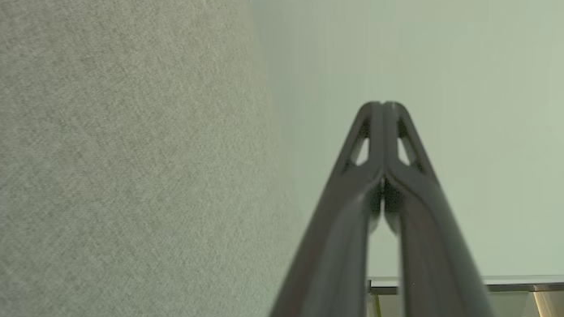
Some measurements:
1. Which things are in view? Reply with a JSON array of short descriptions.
["dark gripper fingers", "grey textured surface", "smooth pale surface", "dark horizontal edge"]
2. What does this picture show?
A dark gripper points towards a smooth pale surface beside a grey, fabric-like textured surface.
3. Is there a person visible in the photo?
No, nobody can be seen in the photo.
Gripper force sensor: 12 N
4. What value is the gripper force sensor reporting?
The gripper force sensor is reporting 12 N.
5. Which is at less depth: pixel (511, 89) or pixel (184, 6)?
pixel (184, 6)
